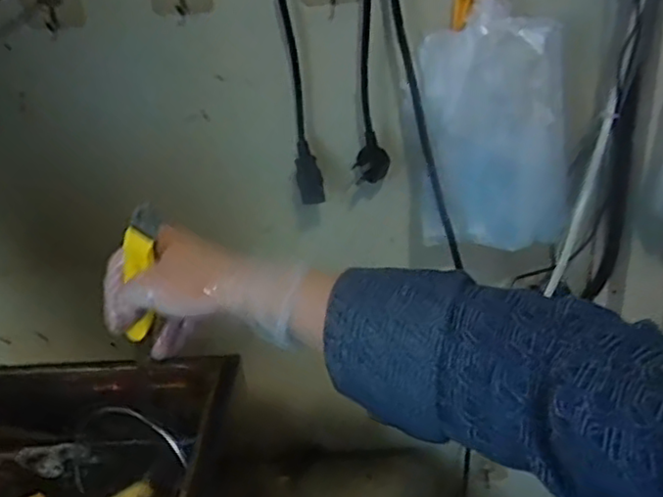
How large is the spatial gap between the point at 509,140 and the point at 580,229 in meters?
0.17

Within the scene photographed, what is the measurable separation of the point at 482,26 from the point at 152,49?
1.003ft

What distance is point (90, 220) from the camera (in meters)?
0.75

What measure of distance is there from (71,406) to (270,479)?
257mm

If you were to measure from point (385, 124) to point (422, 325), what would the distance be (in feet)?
1.10

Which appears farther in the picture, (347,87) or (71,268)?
(71,268)

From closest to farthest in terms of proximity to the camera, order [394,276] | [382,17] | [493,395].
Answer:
[493,395] → [394,276] → [382,17]

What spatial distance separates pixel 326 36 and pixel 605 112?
0.27 metres

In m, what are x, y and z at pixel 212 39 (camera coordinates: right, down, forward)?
(-0.112, -0.195, 0.634)

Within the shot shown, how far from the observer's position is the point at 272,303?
0.42 metres

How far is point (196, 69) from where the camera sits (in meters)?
0.65

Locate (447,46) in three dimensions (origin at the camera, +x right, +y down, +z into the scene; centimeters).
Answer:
(10.3, -18.0, 60.7)

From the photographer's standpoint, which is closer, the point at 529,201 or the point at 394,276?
the point at 394,276

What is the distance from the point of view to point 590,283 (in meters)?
0.74

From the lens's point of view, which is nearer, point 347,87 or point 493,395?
point 493,395

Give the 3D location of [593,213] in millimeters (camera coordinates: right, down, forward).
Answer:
(270, -35, 695)

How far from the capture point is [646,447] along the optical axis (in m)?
0.30

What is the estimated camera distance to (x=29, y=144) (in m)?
0.70

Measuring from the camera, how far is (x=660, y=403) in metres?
0.30

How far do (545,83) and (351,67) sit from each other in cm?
18.4

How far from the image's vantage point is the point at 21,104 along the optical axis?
26.60 inches

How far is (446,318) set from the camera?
15.17 inches

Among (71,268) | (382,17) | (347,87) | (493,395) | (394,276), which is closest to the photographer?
(493,395)
